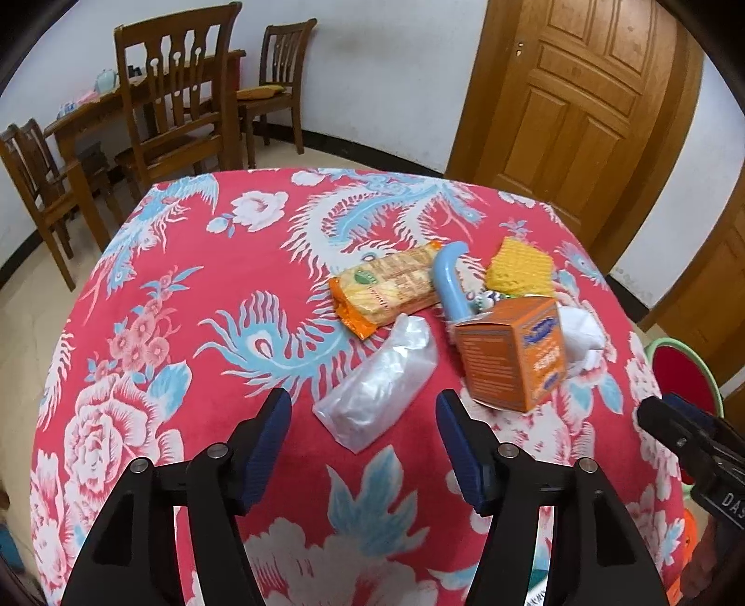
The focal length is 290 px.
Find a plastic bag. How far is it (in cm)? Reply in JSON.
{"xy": [363, 407], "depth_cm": 12.2}
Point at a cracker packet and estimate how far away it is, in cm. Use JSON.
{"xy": [371, 293], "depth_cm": 17.3}
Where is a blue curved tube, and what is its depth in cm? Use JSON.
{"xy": [456, 308], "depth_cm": 16.9}
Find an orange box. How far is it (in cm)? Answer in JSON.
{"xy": [511, 348], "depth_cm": 12.1}
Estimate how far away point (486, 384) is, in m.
0.144
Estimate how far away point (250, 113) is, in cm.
109.5
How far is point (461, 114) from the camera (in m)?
1.023
